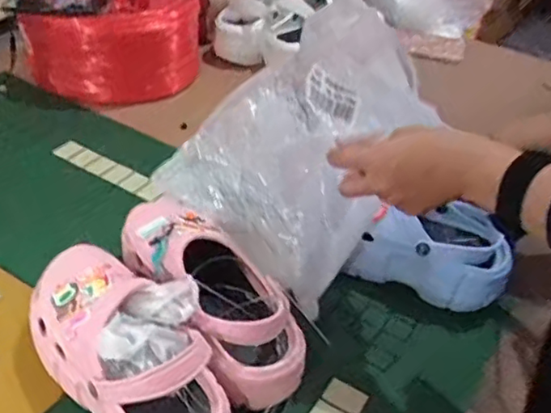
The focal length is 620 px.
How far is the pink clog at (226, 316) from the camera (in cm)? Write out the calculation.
Edge pixels: (142, 202), (290, 397)
Real span ≈ 24.6 cm
Span in pixels = √((290 - 142)² + (397 - 202)²) = 245 px
Depth = focal length · real span / span in pixels = 620 · 24.6 / 245 = 62.3 cm
